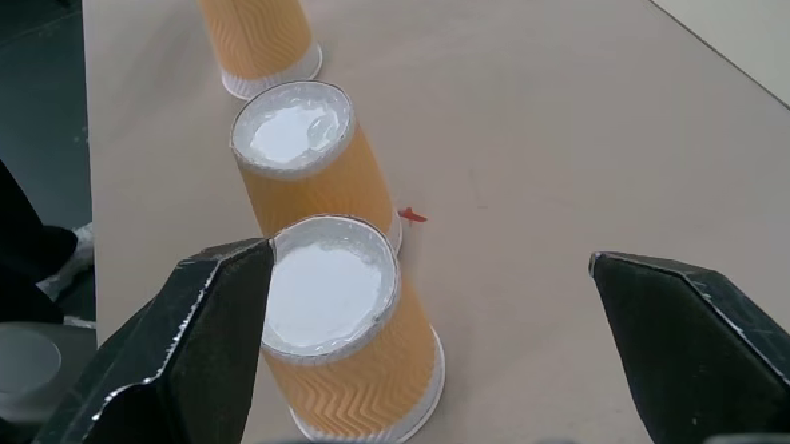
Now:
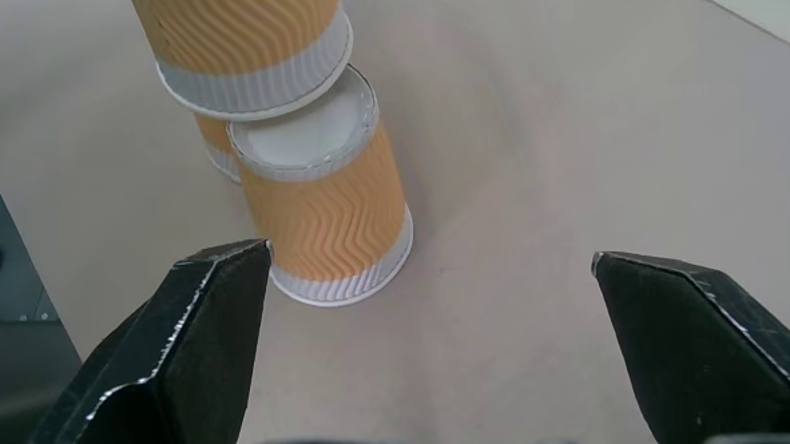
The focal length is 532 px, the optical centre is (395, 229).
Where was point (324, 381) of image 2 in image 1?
out of view
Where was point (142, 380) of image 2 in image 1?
on the gripper
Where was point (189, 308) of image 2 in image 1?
on the gripper
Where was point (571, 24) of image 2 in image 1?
[689, 179]
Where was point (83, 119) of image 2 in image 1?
[179, 190]
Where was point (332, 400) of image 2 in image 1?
out of view
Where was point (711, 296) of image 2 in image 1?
on the gripper
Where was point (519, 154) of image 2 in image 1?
[584, 328]
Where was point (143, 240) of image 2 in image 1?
hidden
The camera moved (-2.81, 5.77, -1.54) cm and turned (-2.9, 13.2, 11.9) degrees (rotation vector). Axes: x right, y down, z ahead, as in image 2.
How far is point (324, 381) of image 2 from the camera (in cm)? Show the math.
Same point in image 1: out of view, so can't triangulate
Depth ≈ 21.5 cm
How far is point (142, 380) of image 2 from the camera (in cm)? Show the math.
Same point in image 1: it moves with the camera, so can't triangulate
Depth ≈ 5.7 cm
